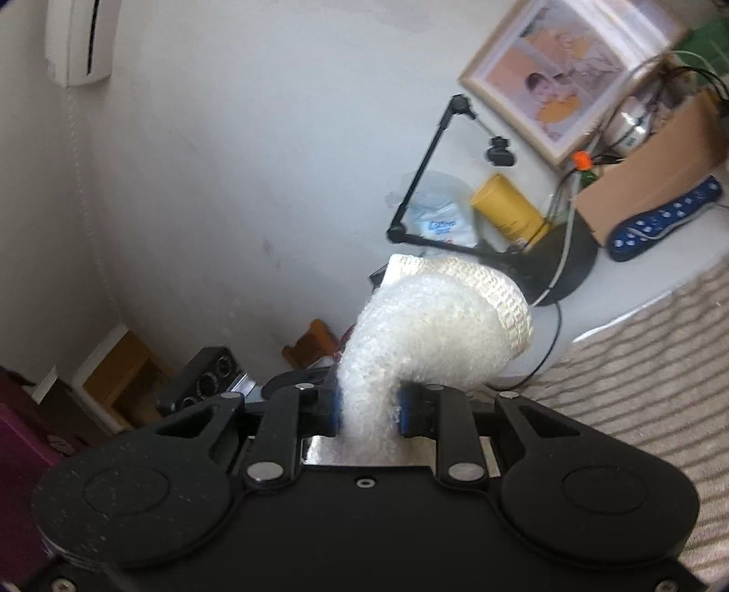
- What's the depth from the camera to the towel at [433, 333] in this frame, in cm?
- about 10.6 centimetres
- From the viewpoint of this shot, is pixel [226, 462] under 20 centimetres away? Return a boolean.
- true
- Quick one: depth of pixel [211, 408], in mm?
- about 78 millimetres
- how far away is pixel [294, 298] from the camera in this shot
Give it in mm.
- about 1119 millimetres
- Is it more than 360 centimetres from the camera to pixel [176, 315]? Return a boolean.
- false
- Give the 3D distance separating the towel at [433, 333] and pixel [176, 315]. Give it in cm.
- about 195.0 centimetres
